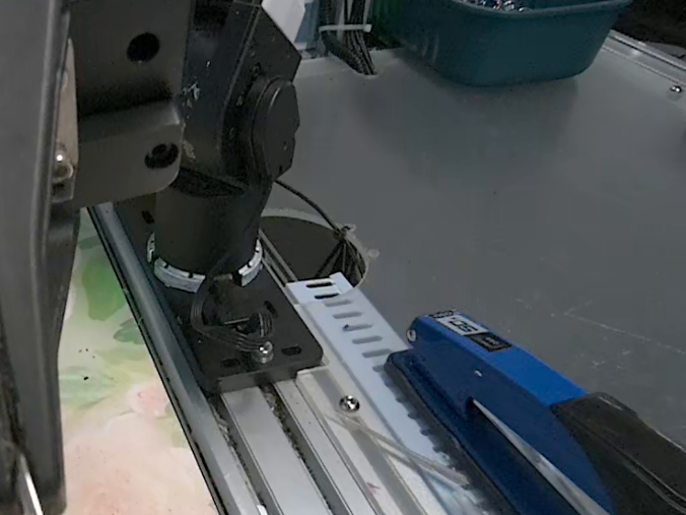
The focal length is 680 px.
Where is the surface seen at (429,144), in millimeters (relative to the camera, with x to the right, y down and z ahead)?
(58, -80, 634)

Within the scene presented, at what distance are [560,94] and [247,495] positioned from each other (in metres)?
0.53

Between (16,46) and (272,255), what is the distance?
373mm

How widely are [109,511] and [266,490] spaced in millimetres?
75

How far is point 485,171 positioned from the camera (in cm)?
60.5

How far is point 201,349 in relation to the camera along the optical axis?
1.198 feet

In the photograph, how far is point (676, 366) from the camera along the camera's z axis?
17.68 inches

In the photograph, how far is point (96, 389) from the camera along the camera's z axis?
341mm

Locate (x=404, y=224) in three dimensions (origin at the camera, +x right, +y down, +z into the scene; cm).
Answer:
(3.4, -1.7, 52.6)

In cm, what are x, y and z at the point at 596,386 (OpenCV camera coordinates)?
(12.2, 6.7, 42.2)

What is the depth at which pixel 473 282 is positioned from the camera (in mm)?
481

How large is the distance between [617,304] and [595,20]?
12.84 inches

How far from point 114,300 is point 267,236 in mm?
117

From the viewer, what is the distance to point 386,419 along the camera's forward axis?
1.208ft

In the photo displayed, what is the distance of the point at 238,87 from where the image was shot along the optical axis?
0.31 metres

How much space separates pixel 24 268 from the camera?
0.08 metres

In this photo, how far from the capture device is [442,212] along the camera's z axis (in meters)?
0.55

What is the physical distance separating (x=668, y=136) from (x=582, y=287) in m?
0.25
